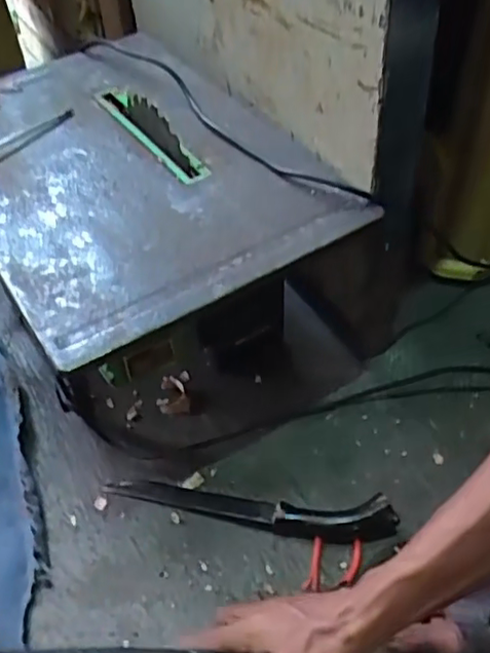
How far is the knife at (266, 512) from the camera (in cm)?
65.7
